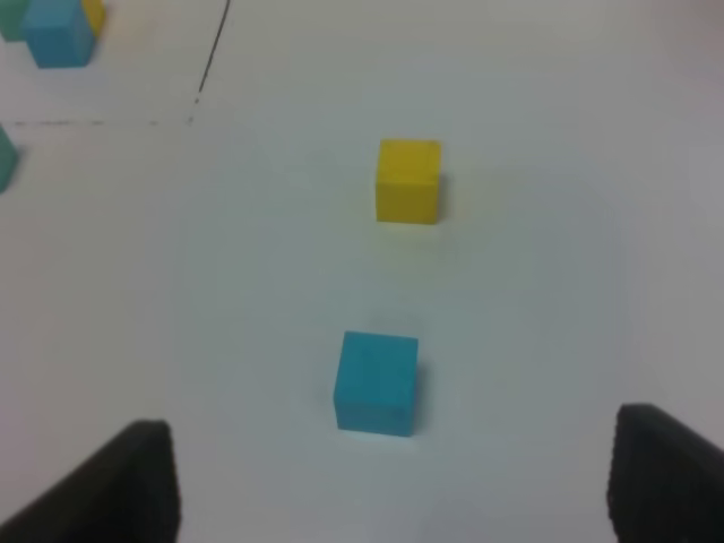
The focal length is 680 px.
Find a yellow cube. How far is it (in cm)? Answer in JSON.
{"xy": [408, 182], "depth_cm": 42.8}
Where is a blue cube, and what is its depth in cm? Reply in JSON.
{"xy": [377, 384], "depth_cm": 34.1}
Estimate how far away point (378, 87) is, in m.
0.55
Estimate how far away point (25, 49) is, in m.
0.59
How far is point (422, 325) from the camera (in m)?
0.41
